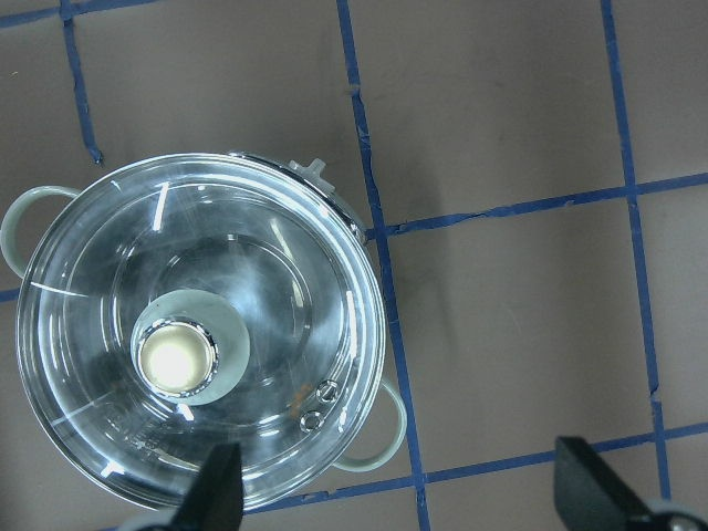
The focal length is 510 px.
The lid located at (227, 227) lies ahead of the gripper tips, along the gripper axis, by 247mm.
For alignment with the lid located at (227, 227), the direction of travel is left.
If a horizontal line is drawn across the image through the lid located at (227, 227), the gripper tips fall below it.
